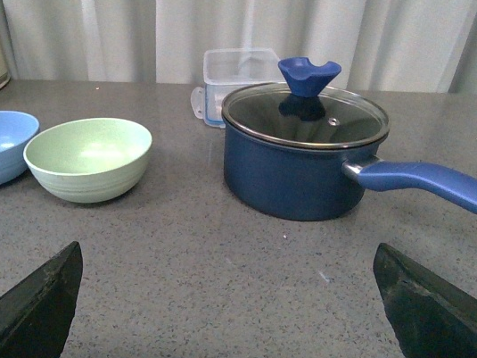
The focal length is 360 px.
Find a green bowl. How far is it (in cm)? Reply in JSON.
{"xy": [89, 157], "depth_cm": 43.6}
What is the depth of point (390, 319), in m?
0.09
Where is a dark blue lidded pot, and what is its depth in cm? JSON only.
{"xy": [307, 151], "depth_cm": 30.6}
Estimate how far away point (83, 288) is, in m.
0.28
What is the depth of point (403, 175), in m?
0.27
